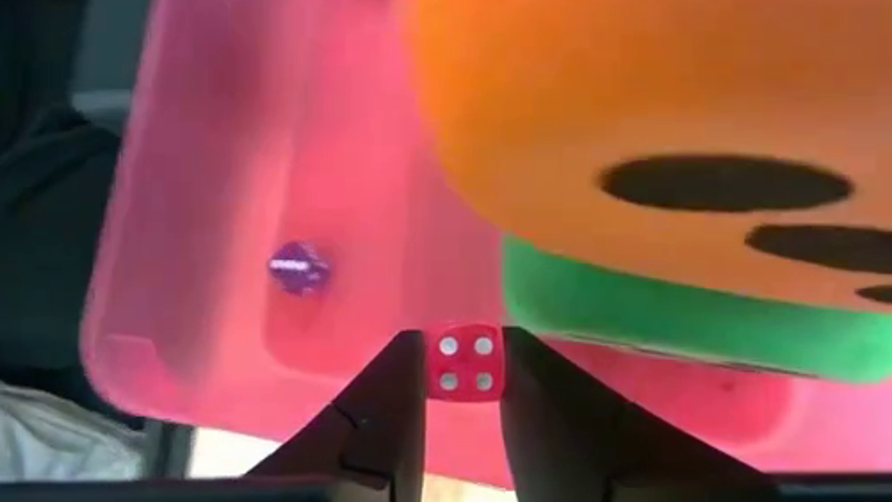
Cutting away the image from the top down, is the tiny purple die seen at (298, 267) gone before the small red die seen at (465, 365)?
yes
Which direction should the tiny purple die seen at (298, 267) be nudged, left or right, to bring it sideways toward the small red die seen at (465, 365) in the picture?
right
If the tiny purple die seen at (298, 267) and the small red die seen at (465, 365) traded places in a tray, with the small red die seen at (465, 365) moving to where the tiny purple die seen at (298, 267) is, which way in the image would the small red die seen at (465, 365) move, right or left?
left
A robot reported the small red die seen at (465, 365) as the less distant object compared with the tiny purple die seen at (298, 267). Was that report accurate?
yes
